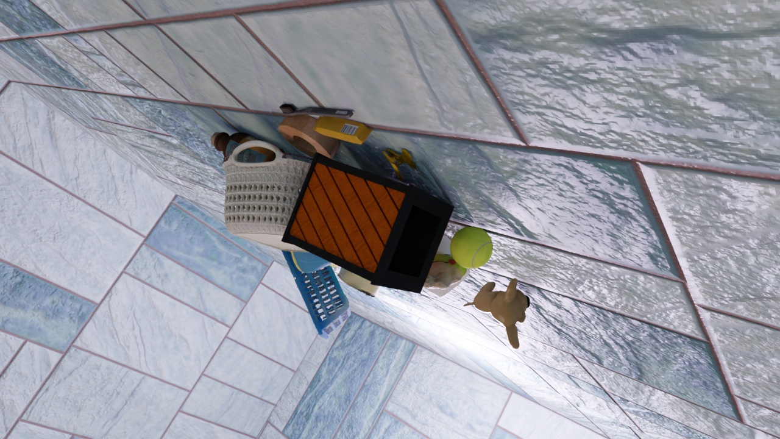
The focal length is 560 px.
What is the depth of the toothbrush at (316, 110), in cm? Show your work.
Edges: (279, 108), (354, 112)
Physical size across the view ≈ 10.3 cm
Size in the image = √((354 - 279)² + (112 - 108)²) = 75 px
Distance = focal length × physical size / size in the image = 560 × 10.3 / 75 = 76.9 cm
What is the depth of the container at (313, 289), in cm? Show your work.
Edges: (289, 251), (327, 337)
Physical size across the view ≈ 22.5 cm
Size in the image = √((327 - 289)² + (337 - 251)²) = 94 px
Distance = focal length × physical size / size in the image = 560 × 22.5 / 94 = 134.0 cm
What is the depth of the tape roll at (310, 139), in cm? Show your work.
Edges: (284, 116), (334, 155)
Physical size across the view ≈ 9.7 cm
Size in the image = √((334 - 284)² + (155 - 116)²) = 63 px
Distance = focal length × physical size / size in the image = 560 × 9.7 / 63 = 86.2 cm
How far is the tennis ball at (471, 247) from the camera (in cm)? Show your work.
Edges: (449, 247), (493, 247)
Physical size across the view ≈ 6.6 cm
Size in the image = 493 - 449 = 44 px
Distance = focal length × physical size / size in the image = 560 × 6.6 / 44 = 84.0 cm
